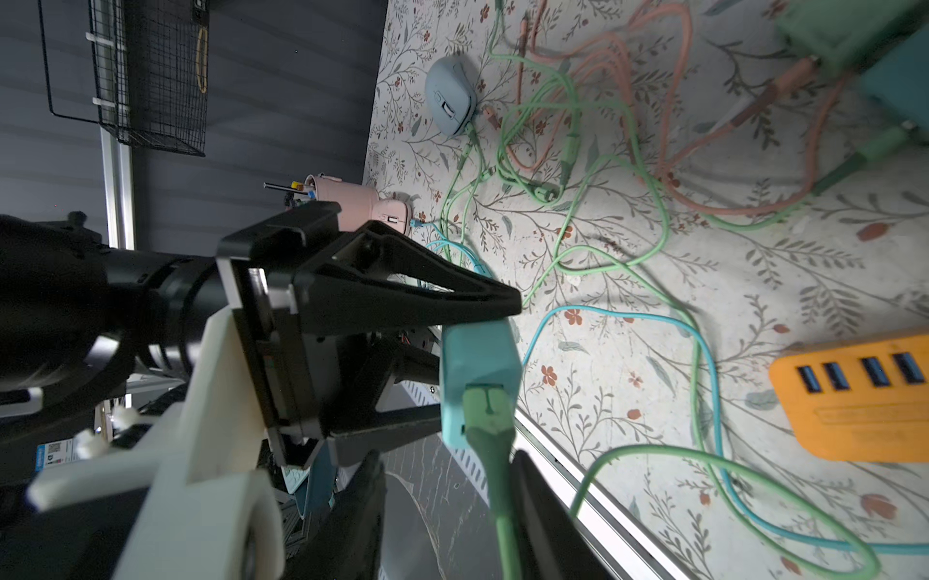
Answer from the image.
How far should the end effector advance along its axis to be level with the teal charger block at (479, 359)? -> approximately 2.3 centimetres
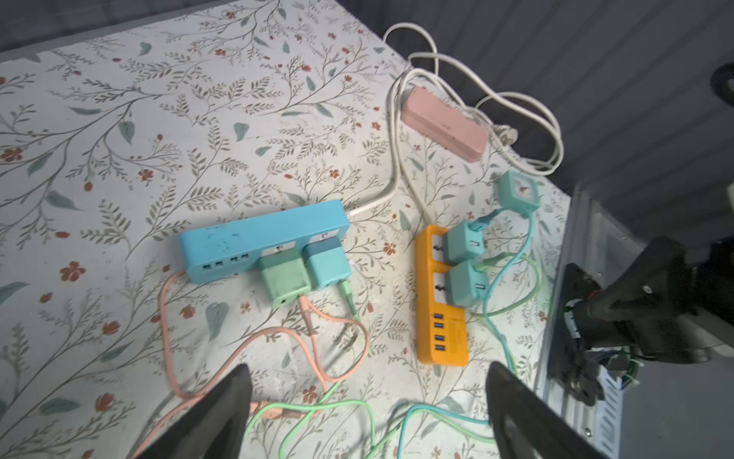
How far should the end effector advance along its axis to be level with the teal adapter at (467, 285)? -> approximately 15.8 centimetres
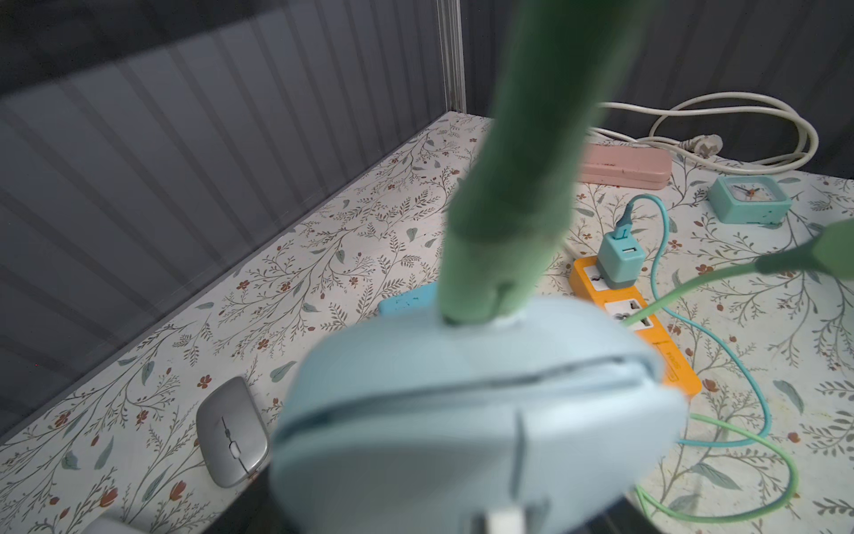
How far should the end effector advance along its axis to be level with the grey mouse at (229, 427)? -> approximately 13.7 centimetres
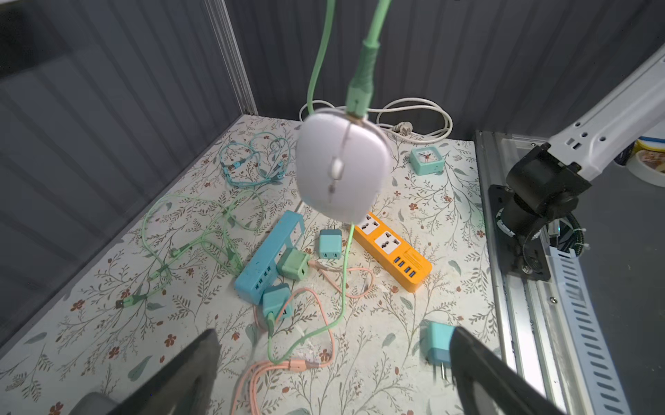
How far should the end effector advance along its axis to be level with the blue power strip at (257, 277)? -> approximately 20.6 centimetres
